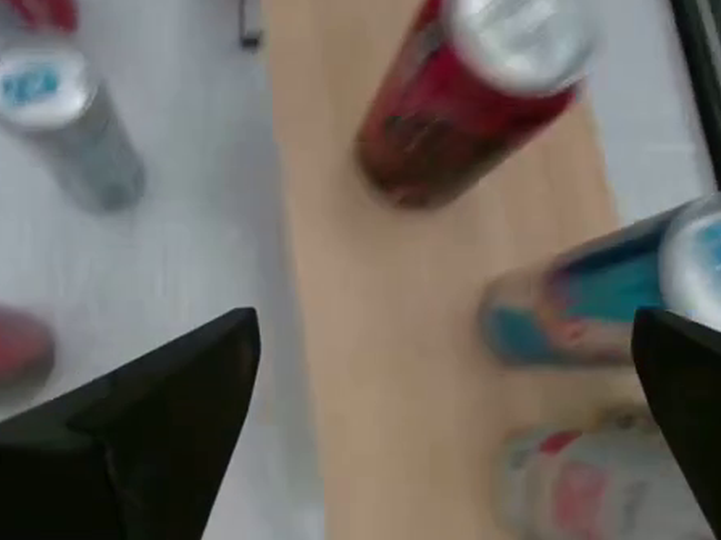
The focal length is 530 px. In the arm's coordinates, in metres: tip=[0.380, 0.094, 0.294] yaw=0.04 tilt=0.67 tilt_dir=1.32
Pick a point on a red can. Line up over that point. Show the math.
Red can: pixel (468, 81)
Going straight down, the gripper lands at: (351, 374)
Error right in the image ≈ 0.023 m
Error up in the image ≈ 0.092 m
Image right, in the arm's axes = (cos(yaw), sin(yaw)) = (cos(0.04), sin(0.04)) = (0.999, 0.040)
Image up, in the arm's axes = (-sin(yaw), cos(yaw)) = (-0.040, 0.999)
Move = error right · image right + error up · image up = 0.023 · (0.999, 0.040) + 0.092 · (-0.040, 0.999) = (0.019, 0.093) m
Goal = tip + move = (0.380, 0.094) + (0.019, 0.093) = (0.399, 0.187) m
Length of the move = √(0.019² + 0.093²) = 0.095 m
Lined up to begin with (within 0.02 m)? 0.095 ≥ 0.02, so no
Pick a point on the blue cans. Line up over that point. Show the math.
Blue cans: pixel (692, 276)
Going straight down, the gripper lands at: (351, 374)
Error right in the image ≈ 0.085 m
Error up in the image ≈ 0.024 m
Image right, in the arm's axes = (cos(yaw), sin(yaw)) = (cos(0.04), sin(0.04)) = (0.999, 0.040)
Image up, in the arm's axes = (-sin(yaw), cos(yaw)) = (-0.040, 0.999)
Move = error right · image right + error up · image up = 0.085 · (0.999, 0.040) + 0.024 · (-0.040, 0.999) = (0.084, 0.027) m
Goal = tip + move = (0.380, 0.094) + (0.084, 0.027) = (0.464, 0.121) m
Length of the move = √(0.084² + 0.027²) = 0.088 m
Lined up to begin with (within 0.02 m)? 0.088 ≥ 0.02, so no
